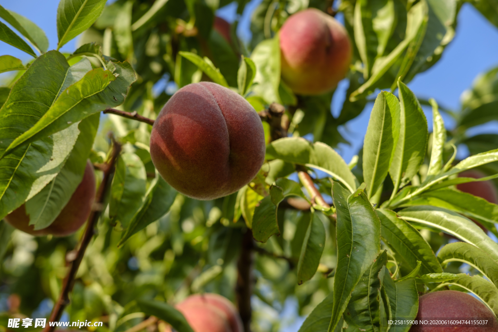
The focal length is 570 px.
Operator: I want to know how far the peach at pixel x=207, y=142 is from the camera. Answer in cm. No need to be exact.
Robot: 33
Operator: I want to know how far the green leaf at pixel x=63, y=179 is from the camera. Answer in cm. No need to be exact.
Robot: 38
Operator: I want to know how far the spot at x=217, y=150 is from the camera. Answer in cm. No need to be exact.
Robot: 33
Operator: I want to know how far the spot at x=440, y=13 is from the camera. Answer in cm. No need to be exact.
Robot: 50
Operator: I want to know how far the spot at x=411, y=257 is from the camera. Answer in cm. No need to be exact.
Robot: 34
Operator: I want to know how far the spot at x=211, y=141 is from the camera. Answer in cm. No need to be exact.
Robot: 33
